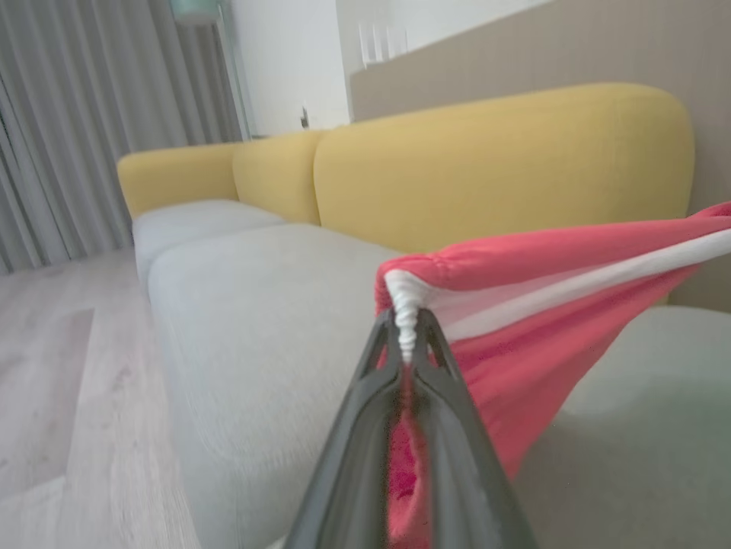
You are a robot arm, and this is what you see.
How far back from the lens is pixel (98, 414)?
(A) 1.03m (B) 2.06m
(A) 1.03m
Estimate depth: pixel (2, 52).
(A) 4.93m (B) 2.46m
(B) 2.46m
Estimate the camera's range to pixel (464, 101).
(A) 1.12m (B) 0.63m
(A) 1.12m
